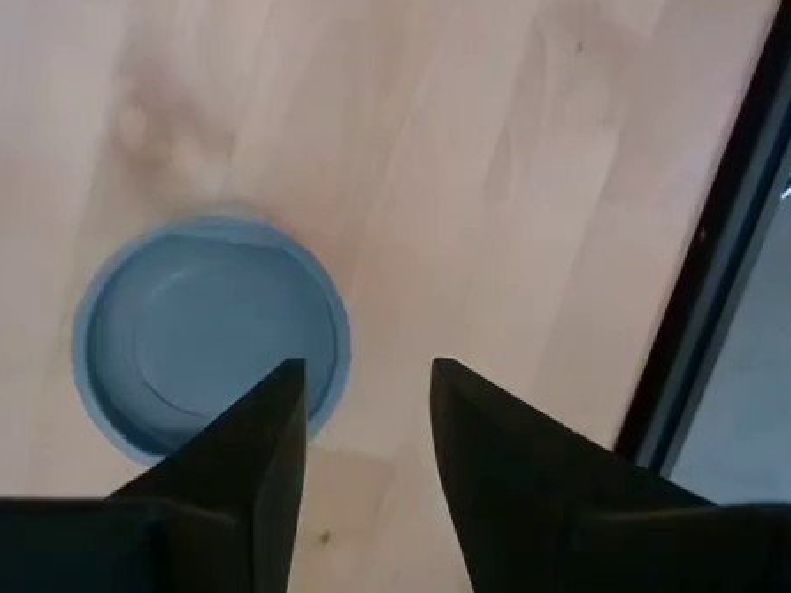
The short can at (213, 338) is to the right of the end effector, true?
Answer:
no
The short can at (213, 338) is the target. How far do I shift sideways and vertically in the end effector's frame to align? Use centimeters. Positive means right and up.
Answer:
-5.0, -4.3
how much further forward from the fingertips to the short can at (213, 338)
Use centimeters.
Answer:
10.7
